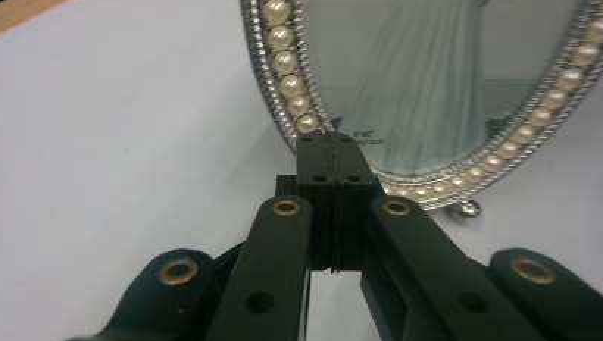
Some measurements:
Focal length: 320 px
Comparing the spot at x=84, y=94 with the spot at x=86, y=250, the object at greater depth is the spot at x=84, y=94.
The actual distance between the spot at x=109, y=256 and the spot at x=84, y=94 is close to 121 millimetres.
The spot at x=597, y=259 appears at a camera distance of 139 millimetres.
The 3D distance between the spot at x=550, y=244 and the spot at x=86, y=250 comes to 210 millimetres.
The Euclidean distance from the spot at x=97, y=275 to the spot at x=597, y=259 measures 218 millimetres.
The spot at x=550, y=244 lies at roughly 143 millimetres from the camera.
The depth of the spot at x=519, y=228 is 148 millimetres.
